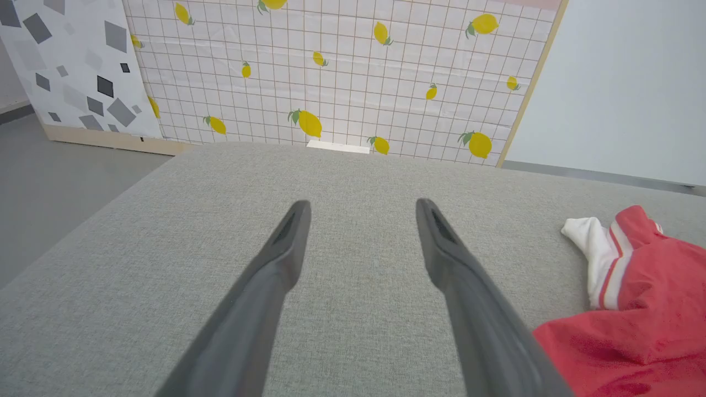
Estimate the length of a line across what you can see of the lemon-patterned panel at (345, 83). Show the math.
Physical size ≈ 124.9 cm
Endpoints: (144, 83), (534, 83)
Size in pixels = 534 − 144 = 390 px
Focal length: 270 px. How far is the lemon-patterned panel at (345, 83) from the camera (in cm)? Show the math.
Distance = focal length × physical size ÷ size in pixels = 270 × 124.9 ÷ 390 = 86.5 cm
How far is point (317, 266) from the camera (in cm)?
22.8
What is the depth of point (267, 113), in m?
0.910
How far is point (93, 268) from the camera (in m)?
0.219
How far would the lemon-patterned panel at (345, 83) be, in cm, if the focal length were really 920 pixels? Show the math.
Distance = focal length × physical size ÷ size in pixels = 920 × 124.9 ÷ 390 = 294.6 cm
